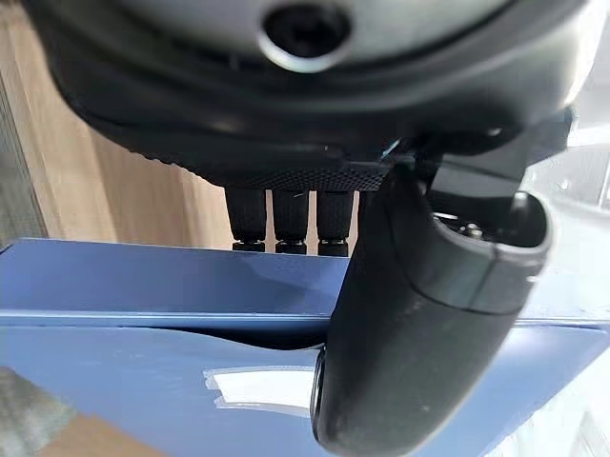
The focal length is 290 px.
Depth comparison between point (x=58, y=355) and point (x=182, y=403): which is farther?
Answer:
Point (x=182, y=403).
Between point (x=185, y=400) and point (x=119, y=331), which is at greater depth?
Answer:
Point (x=185, y=400).
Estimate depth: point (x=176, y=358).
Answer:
Approximately 100 mm.
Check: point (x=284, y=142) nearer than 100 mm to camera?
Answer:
Yes.
